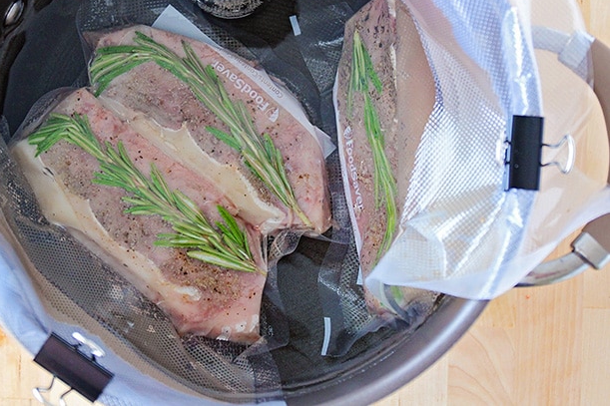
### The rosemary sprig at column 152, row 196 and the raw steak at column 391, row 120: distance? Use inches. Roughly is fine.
About 6 inches.

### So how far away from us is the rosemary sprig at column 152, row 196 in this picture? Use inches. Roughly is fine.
About 23 inches.

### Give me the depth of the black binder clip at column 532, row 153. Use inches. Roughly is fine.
About 19 inches.

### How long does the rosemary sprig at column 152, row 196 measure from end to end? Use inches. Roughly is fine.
About 6 inches.

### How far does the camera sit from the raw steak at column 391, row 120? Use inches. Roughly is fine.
About 23 inches.

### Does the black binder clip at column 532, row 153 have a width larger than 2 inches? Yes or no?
No.

